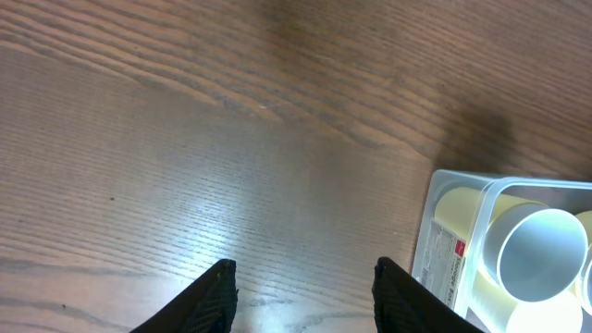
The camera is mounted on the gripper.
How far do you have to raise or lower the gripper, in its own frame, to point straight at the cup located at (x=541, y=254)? Down 96mm.
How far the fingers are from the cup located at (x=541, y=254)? Approximately 245mm.
